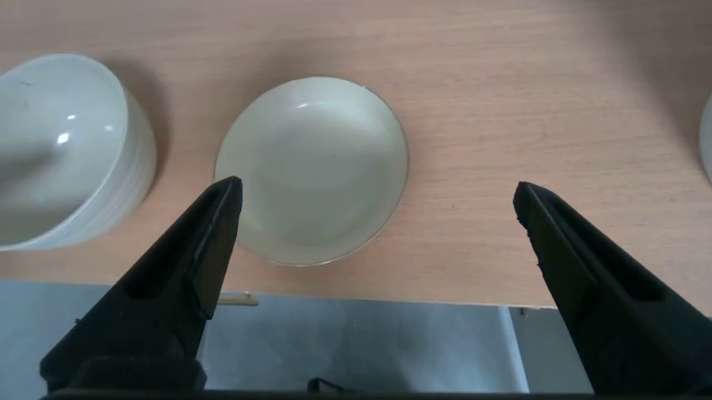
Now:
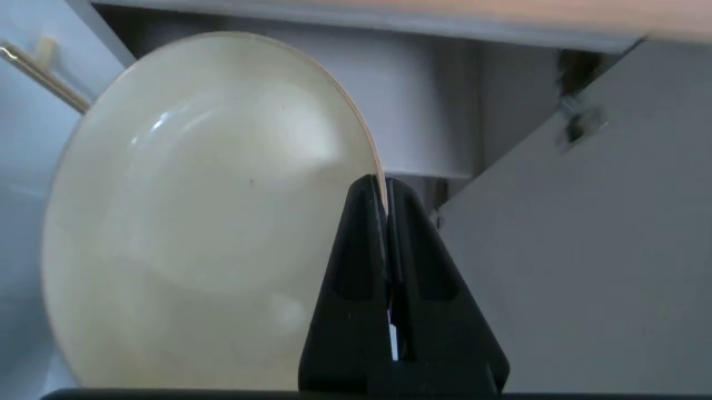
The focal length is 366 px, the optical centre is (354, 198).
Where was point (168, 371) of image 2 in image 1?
out of view
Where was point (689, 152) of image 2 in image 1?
out of view
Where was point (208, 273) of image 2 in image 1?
out of view
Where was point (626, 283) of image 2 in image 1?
out of view
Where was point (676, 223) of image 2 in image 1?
out of view
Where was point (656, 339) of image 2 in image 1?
out of view
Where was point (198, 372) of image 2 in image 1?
out of view
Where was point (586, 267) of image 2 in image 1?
out of view
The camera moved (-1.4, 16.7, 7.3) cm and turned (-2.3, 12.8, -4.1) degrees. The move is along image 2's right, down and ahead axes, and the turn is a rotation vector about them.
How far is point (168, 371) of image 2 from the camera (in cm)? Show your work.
Match in image 1: out of view, so can't triangulate
Depth by eye ≈ 15.9 cm
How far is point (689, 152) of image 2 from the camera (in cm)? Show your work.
Match in image 1: out of view, so can't triangulate
Depth by eye ≈ 21.0 cm
